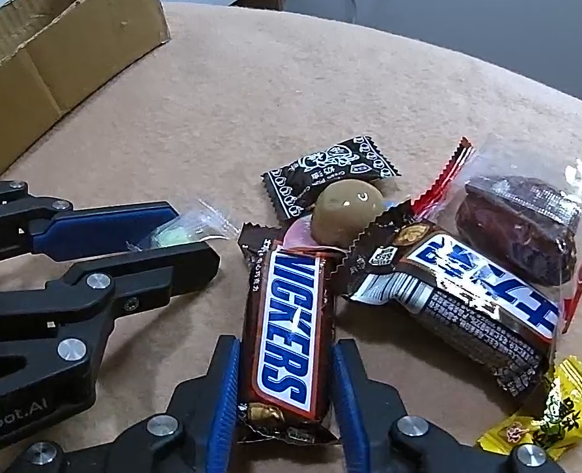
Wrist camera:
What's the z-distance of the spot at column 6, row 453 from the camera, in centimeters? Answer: about 11.3 centimeters
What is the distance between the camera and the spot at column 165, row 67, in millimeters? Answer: about 235 millimeters
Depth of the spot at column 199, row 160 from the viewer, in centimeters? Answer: about 18.3 centimeters
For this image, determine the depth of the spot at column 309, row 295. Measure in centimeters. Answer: about 12.0 centimeters
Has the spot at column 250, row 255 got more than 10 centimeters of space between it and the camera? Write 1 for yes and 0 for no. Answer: 1
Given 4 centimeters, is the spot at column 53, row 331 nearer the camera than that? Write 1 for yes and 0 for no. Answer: 0
